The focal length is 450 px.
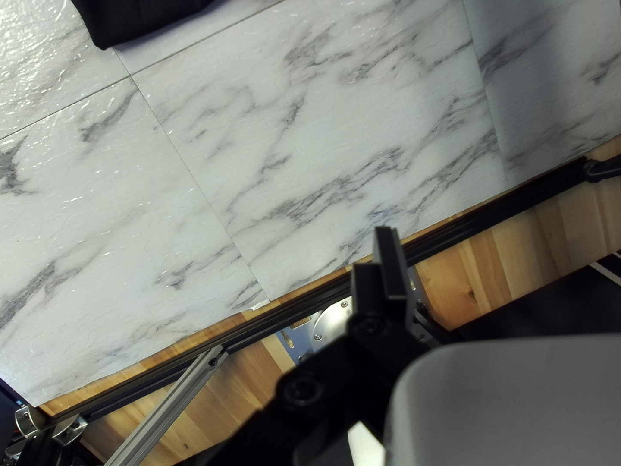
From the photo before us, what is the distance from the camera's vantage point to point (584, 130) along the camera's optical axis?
49.9 centimetres

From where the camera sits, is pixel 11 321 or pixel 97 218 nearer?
pixel 97 218

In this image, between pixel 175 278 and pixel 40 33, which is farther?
pixel 175 278

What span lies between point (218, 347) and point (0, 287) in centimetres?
23.2

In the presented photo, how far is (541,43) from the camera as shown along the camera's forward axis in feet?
1.472

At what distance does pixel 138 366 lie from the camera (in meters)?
0.552

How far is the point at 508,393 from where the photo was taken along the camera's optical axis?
0.069 m

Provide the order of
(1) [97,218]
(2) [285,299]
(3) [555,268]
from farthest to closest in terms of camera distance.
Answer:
(3) [555,268] > (2) [285,299] > (1) [97,218]

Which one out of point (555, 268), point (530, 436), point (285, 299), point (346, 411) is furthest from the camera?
point (555, 268)

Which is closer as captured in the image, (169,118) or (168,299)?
(169,118)

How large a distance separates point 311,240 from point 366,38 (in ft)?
0.702

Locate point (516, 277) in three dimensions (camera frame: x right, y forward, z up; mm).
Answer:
(271, 583, -58)

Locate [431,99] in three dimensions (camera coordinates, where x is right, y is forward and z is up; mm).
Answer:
(124, 458, 136)

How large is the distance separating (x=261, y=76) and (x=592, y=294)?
0.809 metres

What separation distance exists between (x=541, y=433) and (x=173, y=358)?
0.547 meters

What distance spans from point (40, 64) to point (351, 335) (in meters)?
0.414

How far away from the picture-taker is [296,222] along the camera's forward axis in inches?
19.56

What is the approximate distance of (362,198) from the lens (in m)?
0.495

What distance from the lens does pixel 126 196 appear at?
459 mm

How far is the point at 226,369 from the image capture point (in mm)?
579

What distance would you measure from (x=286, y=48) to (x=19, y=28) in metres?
0.220

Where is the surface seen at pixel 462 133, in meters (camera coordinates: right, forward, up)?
(0.163, 0.479, 0.107)

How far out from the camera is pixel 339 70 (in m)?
0.433
